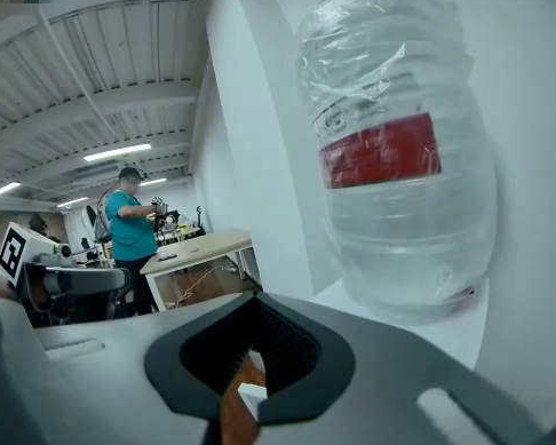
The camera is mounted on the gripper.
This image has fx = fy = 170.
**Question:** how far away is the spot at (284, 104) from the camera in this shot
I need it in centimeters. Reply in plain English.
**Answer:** In this image, the depth of the spot at (284, 104) is roughly 54.8 centimeters.

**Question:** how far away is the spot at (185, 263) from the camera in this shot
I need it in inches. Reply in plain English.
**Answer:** Seen from the camera, the spot at (185, 263) lies at a depth of 47.4 inches.

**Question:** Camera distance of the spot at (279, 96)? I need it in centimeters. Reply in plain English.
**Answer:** From where the picture was taken, the spot at (279, 96) is about 53.9 centimeters away.

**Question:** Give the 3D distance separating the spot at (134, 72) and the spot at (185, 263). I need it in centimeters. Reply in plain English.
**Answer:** The real-world distance between the spot at (134, 72) and the spot at (185, 263) is approximately 258.2 centimeters.

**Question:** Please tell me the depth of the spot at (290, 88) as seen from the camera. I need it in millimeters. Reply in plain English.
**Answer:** Seen from the camera, the spot at (290, 88) lies at a depth of 560 millimeters.

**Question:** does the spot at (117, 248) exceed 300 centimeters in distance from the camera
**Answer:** no

